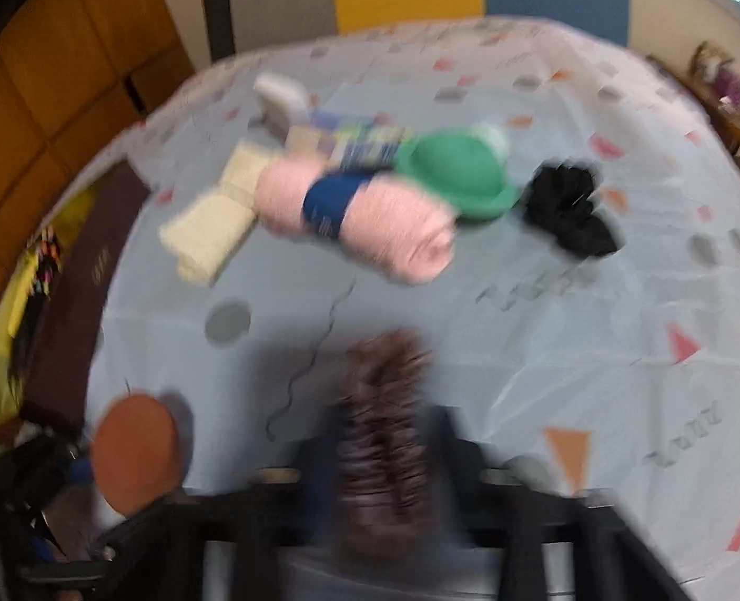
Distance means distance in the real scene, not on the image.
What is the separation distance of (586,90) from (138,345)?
18.28 inches

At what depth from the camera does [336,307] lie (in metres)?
0.17

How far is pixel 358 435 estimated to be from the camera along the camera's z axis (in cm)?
10.5

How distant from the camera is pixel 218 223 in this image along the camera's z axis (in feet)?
0.62

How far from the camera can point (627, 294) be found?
0.14 metres

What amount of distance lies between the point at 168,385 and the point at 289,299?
0.285 ft

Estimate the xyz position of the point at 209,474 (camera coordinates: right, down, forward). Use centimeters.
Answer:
(-7.9, 8.1, 12.5)

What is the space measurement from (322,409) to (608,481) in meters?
0.13

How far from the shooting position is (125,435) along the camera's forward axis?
0.10 meters

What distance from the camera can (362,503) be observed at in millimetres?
91

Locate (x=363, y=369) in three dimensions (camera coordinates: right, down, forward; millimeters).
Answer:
(-2, 26, 120)

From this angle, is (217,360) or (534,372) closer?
(534,372)

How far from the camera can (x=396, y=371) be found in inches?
4.62

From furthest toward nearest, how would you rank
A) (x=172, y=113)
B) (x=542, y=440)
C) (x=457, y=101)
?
(x=172, y=113)
(x=457, y=101)
(x=542, y=440)

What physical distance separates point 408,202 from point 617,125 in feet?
0.81

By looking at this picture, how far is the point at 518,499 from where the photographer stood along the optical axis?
0.06 meters

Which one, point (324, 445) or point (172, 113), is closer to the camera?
point (324, 445)

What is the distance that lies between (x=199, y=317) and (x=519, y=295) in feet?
0.59

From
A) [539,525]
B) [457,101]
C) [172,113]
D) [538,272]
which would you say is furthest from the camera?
[172,113]

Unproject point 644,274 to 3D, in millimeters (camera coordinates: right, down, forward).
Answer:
(162, -20, 141)

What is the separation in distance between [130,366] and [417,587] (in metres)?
0.20

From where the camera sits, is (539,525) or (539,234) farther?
(539,234)

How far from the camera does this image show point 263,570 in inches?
1.77
